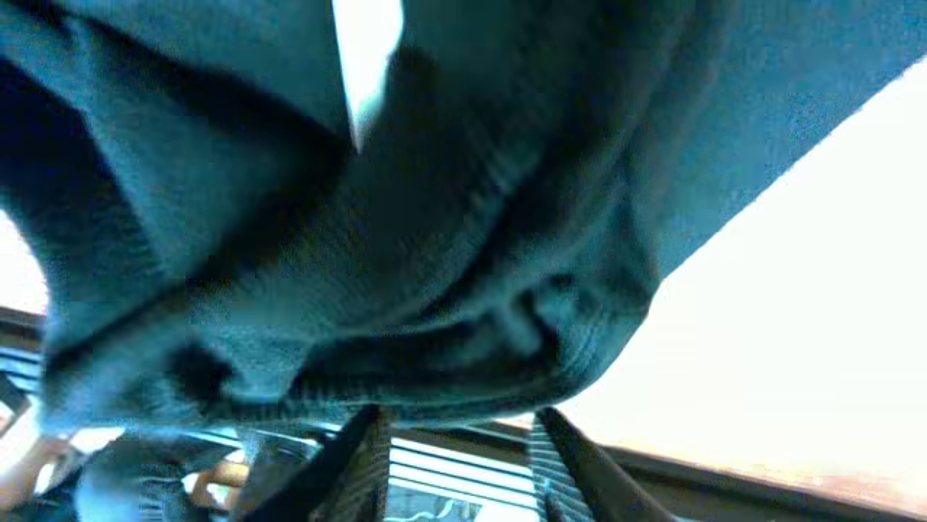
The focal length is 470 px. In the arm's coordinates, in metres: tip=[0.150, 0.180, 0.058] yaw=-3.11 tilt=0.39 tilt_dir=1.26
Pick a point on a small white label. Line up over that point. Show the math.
Small white label: at (368, 58)
Spot straight below the gripper: (479, 288)
Gap right in the picture ≈ -0.027 m
Gap up in the picture ≈ 0.051 m
Picture right, in the arm's axes = (cos(yaw), sin(yaw)) = (cos(-3.11), sin(-3.11)) = (-1.000, -0.032)
Picture up, in the arm's axes = (-sin(yaw), cos(yaw)) = (0.032, -1.000)
Move = gap right × picture right + gap up × picture up = -0.027 × (-1.000, -0.032) + 0.051 × (0.032, -1.000) = (0.029, -0.050) m
Target = tip + move = (0.150, 0.180) + (0.029, -0.050) = (0.179, 0.130) m
Distance to move = √(0.029² + (-0.050)²) = 0.058 m
Lined up before moving (within 0.02 m)? 0.058 ≥ 0.02, so no
